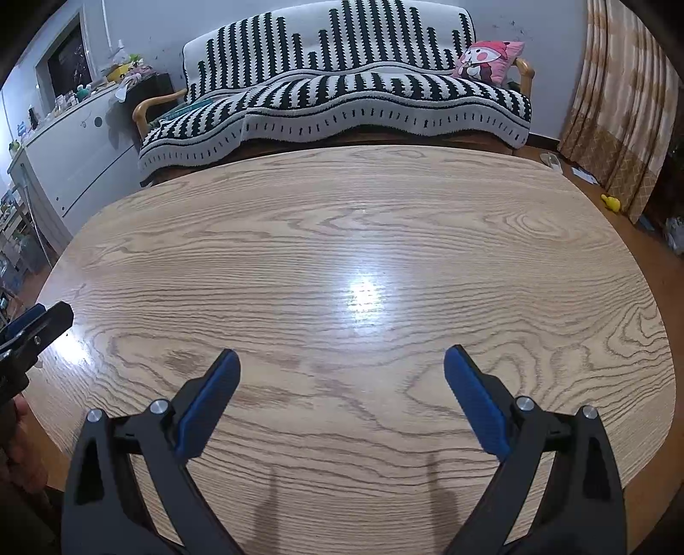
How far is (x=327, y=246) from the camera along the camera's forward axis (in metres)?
0.26

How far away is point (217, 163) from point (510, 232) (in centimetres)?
97.1

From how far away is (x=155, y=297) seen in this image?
0.24 metres

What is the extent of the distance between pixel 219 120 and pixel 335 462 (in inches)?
39.84

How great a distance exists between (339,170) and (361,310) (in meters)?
0.23

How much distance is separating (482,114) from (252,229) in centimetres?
88.0

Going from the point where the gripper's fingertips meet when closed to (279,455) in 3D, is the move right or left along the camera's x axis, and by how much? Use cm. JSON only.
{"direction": "left", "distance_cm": 4.3}

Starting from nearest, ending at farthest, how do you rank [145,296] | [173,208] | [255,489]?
[255,489] < [145,296] < [173,208]

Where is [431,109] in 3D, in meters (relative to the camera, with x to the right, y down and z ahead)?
(0.293, -0.564, 0.699)

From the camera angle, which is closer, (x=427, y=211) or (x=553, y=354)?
(x=553, y=354)

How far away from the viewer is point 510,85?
66.7cm

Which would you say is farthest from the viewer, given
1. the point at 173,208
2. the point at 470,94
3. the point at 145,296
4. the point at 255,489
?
the point at 470,94

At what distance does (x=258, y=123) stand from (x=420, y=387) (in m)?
0.90

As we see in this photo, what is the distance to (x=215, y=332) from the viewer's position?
206mm

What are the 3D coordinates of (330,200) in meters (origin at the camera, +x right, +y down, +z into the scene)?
(-0.015, -0.096, 0.306)

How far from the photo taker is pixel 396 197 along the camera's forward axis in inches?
11.74

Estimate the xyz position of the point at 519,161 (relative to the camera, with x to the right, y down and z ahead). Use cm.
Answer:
(31.5, -21.1, 35.4)

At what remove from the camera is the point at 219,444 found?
14.6 centimetres

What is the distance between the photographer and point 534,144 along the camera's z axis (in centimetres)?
137.3

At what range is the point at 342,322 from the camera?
7.97 inches

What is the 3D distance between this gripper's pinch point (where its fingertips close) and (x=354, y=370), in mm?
56

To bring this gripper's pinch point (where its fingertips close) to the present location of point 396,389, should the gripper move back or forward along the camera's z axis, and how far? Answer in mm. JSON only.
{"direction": "forward", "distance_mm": 36}

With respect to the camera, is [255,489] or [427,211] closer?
[255,489]

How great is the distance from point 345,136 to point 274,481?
908mm

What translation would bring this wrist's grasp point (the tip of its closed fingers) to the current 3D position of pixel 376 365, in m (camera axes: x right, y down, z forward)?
(0.023, 0.024, 0.048)

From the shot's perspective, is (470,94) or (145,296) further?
(470,94)

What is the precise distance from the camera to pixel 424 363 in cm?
17.4
